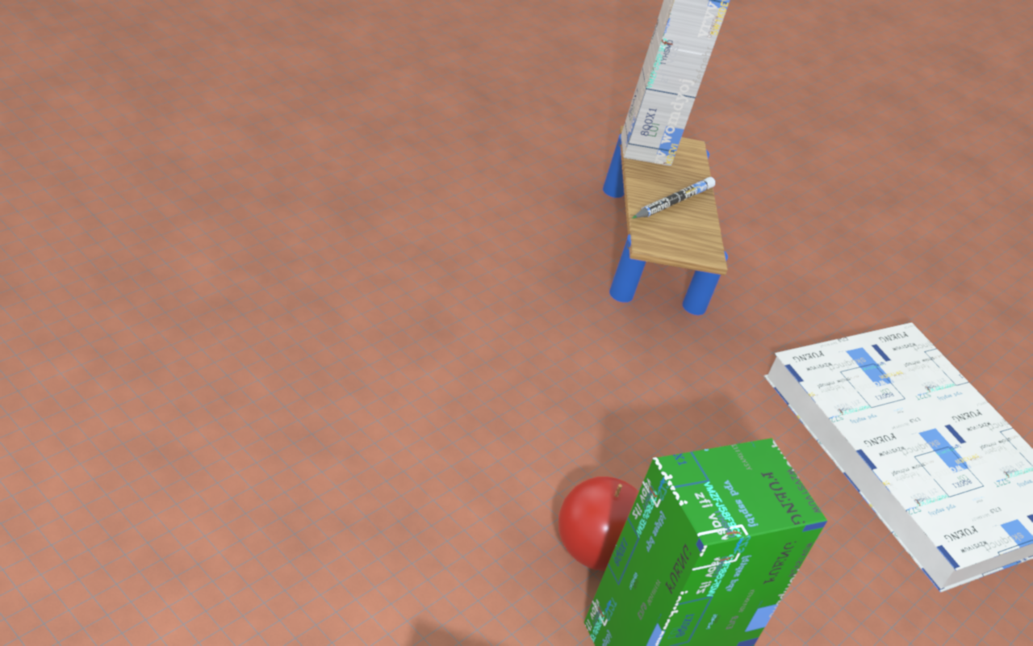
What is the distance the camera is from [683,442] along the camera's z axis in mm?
965

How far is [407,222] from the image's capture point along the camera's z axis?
1096 mm

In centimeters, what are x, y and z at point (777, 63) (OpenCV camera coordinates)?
(30.7, -30.5, 146.9)

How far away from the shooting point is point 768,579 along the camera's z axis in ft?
2.395

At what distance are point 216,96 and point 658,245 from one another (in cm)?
44.7

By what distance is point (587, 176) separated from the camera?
120.9 cm

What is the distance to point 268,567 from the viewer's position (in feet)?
2.627

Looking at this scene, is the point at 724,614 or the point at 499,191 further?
the point at 499,191

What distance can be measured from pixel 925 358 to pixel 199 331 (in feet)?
1.966

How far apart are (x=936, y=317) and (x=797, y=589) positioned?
38.8cm

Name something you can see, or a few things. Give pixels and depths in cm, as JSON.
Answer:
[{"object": "pen", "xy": [675, 198], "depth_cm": 108.7}]

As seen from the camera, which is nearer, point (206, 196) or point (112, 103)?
point (206, 196)

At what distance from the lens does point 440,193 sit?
113.8cm

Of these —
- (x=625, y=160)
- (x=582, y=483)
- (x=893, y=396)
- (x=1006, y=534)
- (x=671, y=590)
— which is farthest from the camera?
(x=625, y=160)

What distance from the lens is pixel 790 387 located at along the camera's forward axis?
101.8cm

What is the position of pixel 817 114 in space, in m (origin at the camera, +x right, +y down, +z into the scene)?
(0.336, -0.233, 1.398)

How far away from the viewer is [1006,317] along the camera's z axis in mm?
1181

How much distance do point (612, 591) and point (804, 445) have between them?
0.281 m
